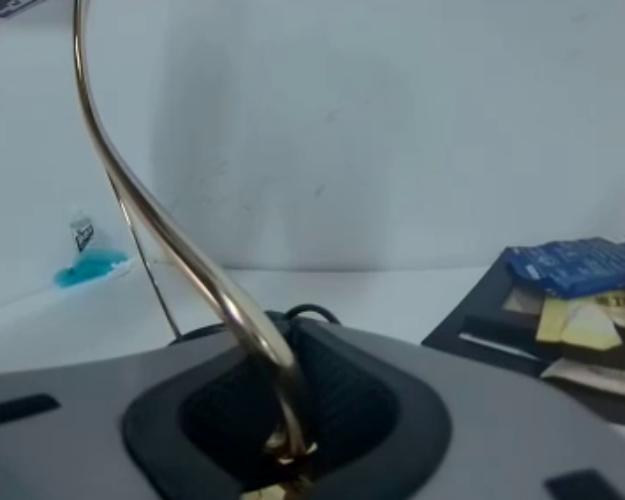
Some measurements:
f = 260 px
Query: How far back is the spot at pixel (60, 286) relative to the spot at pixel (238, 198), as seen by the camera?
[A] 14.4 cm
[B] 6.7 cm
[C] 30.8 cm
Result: [A]
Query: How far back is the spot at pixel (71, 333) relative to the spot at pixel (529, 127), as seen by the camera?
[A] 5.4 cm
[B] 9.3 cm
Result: [B]
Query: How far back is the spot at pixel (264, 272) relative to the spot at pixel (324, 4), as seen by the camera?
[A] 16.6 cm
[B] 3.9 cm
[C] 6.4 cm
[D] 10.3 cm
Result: [A]
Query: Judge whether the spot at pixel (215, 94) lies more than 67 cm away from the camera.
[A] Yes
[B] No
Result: [B]
